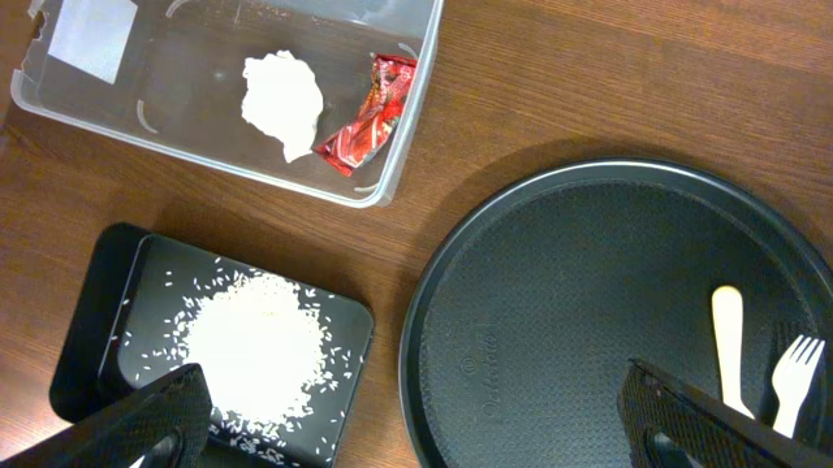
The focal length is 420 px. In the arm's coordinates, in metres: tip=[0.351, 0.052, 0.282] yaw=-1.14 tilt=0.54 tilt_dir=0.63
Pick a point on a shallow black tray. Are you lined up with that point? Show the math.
Shallow black tray: at (574, 274)
Going straight down, the gripper lands at: (454, 297)
Offset right in the image ~ 0.106 m
Offset up in the image ~ 0.022 m
Image right, in the arm's axes = (cos(yaw), sin(yaw)) = (cos(-1.14), sin(-1.14)) = (0.418, -0.909)
Image up, in the arm's axes = (-sin(yaw), cos(yaw)) = (0.909, 0.418)
Move = offset right * image right + offset up * image up = 0.106 * (0.418, -0.909) + 0.022 * (0.909, 0.418) = (0.064, -0.087) m
Goal = tip + move = (0.351, 0.052) + (0.064, -0.087) = (0.415, -0.035) m
Length of the move = sqrt(0.064**2 + (-0.087)**2) = 0.108 m
Lined up (within 0.02 m)? 0.108 >= 0.02, so no
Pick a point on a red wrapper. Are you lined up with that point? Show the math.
Red wrapper: at (354, 143)
Going straight down, the gripper lands at: (454, 297)
Offset right in the image ~ -0.088 m
Offset up in the image ~ 0.135 m
Image right, in the arm's axes = (cos(yaw), sin(yaw)) = (cos(-1.14), sin(-1.14)) = (0.418, -0.909)
Image up, in the arm's axes = (-sin(yaw), cos(yaw)) = (0.909, 0.418)
Move = offset right * image right + offset up * image up = -0.088 * (0.418, -0.909) + 0.135 * (0.909, 0.418) = (0.086, 0.136) m
Goal = tip + move = (0.351, 0.052) + (0.086, 0.136) = (0.437, 0.188) m
Length of the move = sqrt(0.086**2 + 0.136**2) = 0.161 m
Lined up (within 0.02 m)? 0.161 >= 0.02, so no
